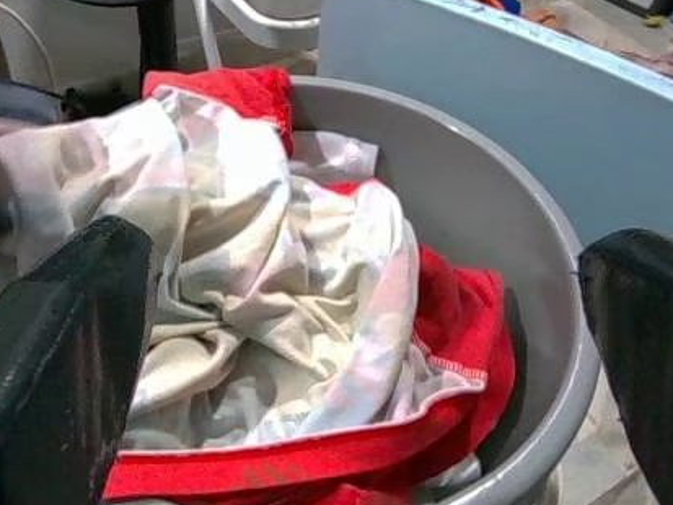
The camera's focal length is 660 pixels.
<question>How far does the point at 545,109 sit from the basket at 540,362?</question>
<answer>roughly 17.2 cm</answer>
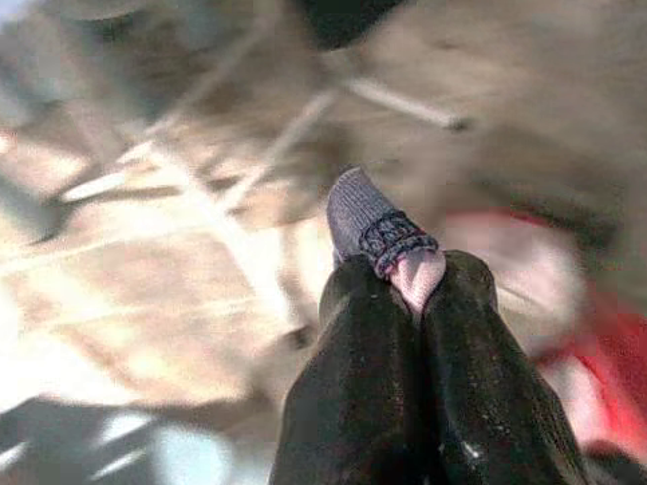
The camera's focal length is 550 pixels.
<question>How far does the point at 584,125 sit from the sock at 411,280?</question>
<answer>roughly 94.4 cm</answer>
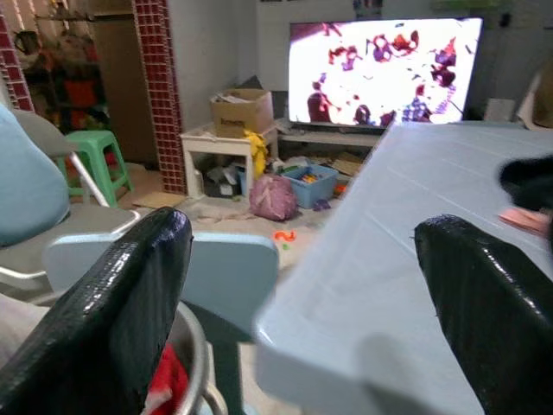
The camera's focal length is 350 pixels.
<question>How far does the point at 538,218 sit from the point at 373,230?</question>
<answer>roughly 17.1 cm</answer>
